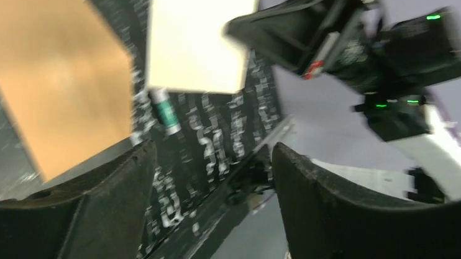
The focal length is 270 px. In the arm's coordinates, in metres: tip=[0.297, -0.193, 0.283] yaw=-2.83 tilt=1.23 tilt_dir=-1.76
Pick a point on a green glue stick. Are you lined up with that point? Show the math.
Green glue stick: pixel (171, 118)
Spot straight below the gripper: (31, 141)
Gap right in the image ~ 0.202 m
Gap up in the image ~ 0.038 m
Image right, in the arm's axes = (cos(yaw), sin(yaw)) = (cos(-2.83), sin(-2.83)) = (-0.952, -0.307)
Image up, in the arm's axes = (-sin(yaw), cos(yaw)) = (0.307, -0.952)
Move = gap right * image right + gap up * image up = 0.202 * (-0.952, -0.307) + 0.038 * (0.307, -0.952) = (-0.181, -0.098) m
Goal = tip + move = (0.297, -0.193) + (-0.181, -0.098) = (0.116, -0.291) m
Length of the move = sqrt((-0.181)**2 + (-0.098)**2) = 0.206 m
Lined up (within 0.02 m)? 0.206 >= 0.02, so no
